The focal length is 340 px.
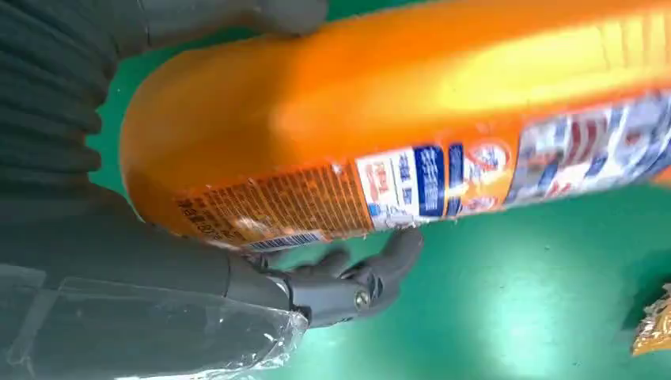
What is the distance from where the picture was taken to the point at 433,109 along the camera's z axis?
87 mm

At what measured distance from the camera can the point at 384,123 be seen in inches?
3.52

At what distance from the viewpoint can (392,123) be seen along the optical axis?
8.9 cm

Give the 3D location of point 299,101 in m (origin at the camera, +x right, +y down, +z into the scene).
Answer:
(-0.009, -0.024, 0.091)

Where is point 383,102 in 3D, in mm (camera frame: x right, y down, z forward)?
(12, -23, 88)

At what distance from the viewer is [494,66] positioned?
0.084m

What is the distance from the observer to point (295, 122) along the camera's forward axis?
91mm

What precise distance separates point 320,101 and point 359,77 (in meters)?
0.012

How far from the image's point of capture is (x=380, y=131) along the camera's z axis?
9.0cm

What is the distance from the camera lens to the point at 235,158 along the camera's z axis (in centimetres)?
9.7

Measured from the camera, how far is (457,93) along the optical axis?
0.086 m

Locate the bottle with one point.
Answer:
(395,103)
